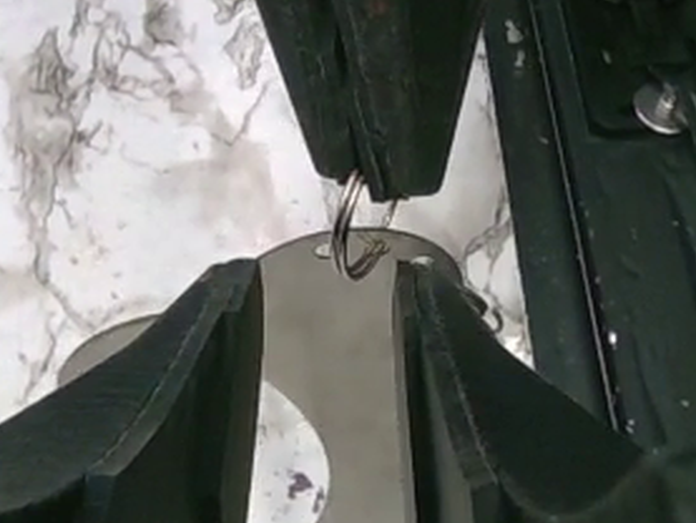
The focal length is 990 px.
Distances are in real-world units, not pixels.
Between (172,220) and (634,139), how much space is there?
0.209 meters

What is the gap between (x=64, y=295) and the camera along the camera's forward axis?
1.321 feet

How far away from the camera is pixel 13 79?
1.486ft

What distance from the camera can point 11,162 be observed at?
17.01 inches

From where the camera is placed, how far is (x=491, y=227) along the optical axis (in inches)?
16.56

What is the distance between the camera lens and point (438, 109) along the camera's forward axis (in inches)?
5.67

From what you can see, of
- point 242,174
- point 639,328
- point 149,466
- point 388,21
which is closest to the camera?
point 149,466

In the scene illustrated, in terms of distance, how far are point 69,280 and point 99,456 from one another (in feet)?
1.110

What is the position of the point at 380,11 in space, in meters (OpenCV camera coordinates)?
(0.004, -0.032, 0.123)

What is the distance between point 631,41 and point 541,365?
16.9 centimetres

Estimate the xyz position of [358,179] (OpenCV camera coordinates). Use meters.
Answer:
(0.002, -0.013, 0.152)

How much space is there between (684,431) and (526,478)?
1.096ft

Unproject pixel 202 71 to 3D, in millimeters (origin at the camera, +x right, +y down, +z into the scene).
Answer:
(-68, -89, 456)

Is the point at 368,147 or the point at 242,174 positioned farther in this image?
the point at 242,174

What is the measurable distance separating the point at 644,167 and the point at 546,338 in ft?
0.314

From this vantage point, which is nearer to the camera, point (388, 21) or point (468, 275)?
point (388, 21)

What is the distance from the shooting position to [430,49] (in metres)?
0.137

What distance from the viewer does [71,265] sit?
1.344ft

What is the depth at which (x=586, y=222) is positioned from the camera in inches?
16.71

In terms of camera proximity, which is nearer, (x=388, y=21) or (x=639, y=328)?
(x=388, y=21)

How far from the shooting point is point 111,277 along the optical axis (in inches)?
16.01

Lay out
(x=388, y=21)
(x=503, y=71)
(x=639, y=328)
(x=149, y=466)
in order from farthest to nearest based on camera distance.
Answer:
1. (x=503, y=71)
2. (x=639, y=328)
3. (x=388, y=21)
4. (x=149, y=466)

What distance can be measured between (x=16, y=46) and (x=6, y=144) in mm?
56
